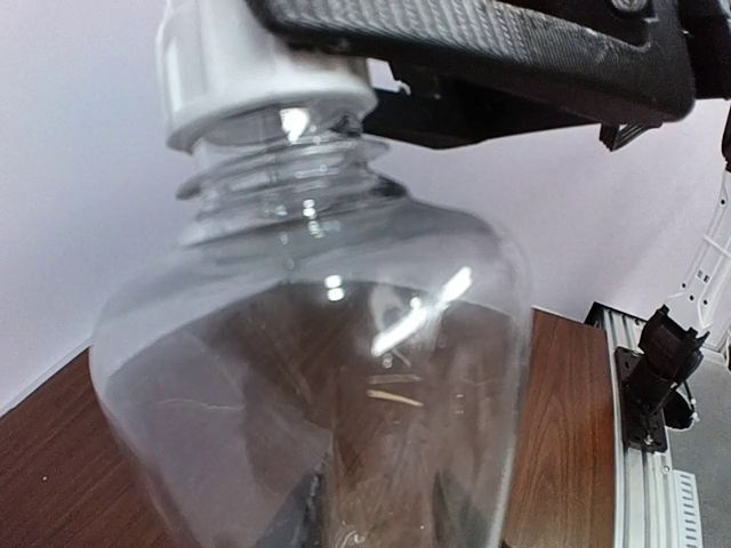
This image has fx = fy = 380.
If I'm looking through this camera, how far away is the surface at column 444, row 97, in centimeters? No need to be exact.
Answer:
10 centimeters
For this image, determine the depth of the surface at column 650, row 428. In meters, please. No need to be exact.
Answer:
0.39 meters
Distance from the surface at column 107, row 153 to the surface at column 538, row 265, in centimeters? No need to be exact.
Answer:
72 centimeters
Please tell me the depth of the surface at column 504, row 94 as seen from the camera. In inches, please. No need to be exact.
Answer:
4 inches
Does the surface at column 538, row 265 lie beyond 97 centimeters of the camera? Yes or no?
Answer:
no
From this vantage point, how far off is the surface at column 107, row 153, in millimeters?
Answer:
427 millimeters
